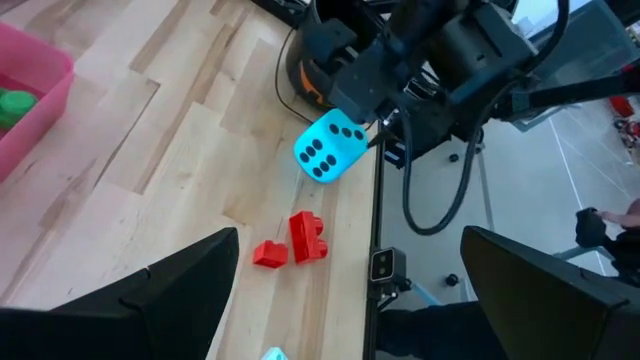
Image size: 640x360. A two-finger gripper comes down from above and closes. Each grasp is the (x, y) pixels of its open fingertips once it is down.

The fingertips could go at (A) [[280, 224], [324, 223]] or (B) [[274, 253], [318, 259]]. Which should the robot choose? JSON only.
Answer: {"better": "A", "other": "blocked"}

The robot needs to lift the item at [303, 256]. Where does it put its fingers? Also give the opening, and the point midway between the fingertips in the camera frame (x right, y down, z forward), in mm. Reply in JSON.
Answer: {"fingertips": [[281, 238], [329, 240]], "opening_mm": 74, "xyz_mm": [-22, 77, 440]}

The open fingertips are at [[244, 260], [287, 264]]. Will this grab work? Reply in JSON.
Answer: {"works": true}

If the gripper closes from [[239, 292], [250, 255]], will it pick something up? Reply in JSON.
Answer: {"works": false, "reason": "finger_hits_object"}

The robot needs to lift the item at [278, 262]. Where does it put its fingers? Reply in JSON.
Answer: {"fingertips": [[259, 279], [269, 233]]}

